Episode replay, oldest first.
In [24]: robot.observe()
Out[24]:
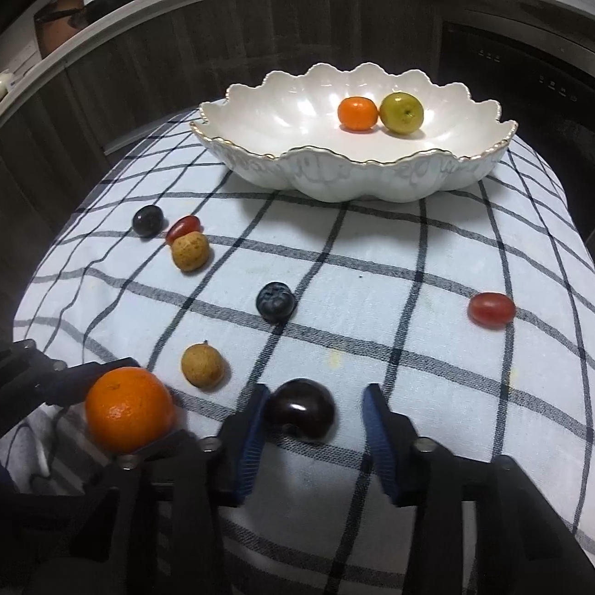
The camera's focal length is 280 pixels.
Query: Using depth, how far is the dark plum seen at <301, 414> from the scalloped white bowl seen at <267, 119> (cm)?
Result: 30.2 cm.
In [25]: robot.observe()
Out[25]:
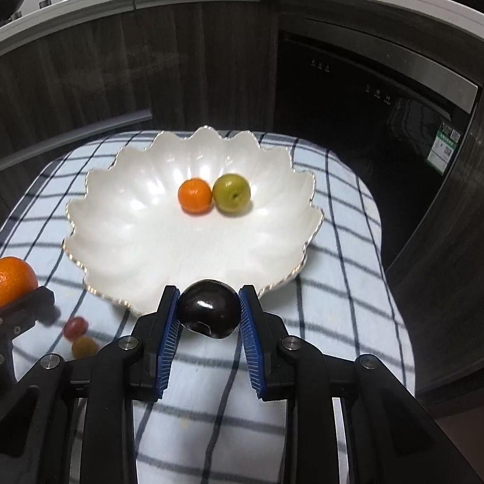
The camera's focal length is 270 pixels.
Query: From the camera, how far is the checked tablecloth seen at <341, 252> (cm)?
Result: 28.5 cm.
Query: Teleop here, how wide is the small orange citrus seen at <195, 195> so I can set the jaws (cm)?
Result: 4.3 cm.
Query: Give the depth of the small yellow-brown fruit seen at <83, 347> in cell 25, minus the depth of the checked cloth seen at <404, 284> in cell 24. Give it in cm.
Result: 5.3 cm.
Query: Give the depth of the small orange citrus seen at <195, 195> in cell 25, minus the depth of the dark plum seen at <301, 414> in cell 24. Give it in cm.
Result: 21.6 cm.
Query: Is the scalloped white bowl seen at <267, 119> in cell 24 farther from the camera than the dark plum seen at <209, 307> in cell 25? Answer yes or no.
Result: Yes.
